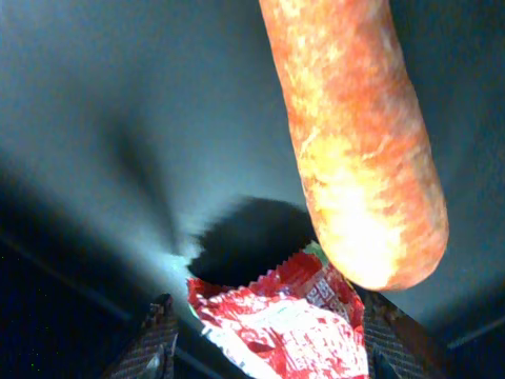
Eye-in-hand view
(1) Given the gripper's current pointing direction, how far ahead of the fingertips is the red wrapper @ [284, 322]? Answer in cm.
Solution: 0.7
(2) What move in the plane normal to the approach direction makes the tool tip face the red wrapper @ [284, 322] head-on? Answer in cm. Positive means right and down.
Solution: (+0.4, +1.2)
